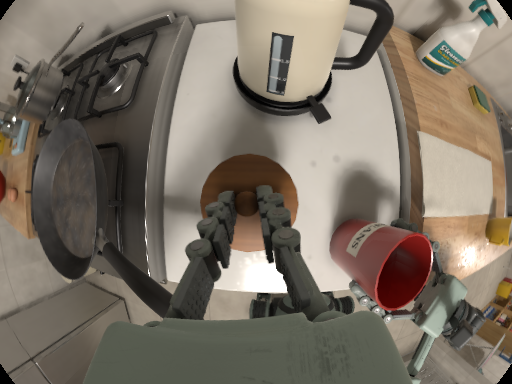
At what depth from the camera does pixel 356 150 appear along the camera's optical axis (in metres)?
0.292

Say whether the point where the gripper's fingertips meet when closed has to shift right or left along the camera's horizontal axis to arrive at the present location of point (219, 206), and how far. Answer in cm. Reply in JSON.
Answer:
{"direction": "left", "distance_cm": 1.9}

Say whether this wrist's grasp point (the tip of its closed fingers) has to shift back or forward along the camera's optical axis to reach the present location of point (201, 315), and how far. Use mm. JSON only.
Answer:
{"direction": "back", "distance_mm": 78}

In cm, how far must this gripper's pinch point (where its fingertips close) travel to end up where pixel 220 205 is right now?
2.3

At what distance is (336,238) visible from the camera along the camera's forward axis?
10.65 inches

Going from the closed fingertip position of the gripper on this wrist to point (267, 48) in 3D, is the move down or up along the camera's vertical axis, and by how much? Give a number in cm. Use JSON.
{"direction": "up", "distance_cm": 17.6}

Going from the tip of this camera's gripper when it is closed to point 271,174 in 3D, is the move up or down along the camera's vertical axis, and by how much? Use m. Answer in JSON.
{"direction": "up", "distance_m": 0.031}

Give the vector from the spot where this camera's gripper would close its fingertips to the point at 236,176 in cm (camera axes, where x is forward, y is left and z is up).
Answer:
(2.7, 1.1, 2.9)

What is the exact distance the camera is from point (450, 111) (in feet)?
0.732

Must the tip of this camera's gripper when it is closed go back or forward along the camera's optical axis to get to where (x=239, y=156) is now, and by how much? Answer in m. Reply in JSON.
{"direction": "forward", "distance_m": 0.027}

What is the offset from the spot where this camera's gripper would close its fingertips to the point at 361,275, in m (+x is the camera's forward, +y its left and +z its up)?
(0.026, -0.129, -0.081)

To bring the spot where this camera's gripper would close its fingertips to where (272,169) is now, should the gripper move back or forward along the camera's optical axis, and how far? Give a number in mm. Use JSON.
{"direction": "forward", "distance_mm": 26}

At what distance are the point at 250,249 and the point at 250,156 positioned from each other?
90 mm

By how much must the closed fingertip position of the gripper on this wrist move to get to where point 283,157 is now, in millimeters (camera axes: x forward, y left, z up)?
(148, -53, 71)

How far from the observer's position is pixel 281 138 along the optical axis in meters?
0.297

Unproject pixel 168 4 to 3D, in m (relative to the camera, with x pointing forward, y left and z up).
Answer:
(0.236, 0.203, 0.435)

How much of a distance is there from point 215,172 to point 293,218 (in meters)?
0.087

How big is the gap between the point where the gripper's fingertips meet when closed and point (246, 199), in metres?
0.010

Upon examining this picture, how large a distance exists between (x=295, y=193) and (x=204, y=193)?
0.288 feet

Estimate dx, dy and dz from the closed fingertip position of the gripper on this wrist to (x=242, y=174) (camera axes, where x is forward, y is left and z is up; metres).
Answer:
(0.027, 0.005, 0.031)
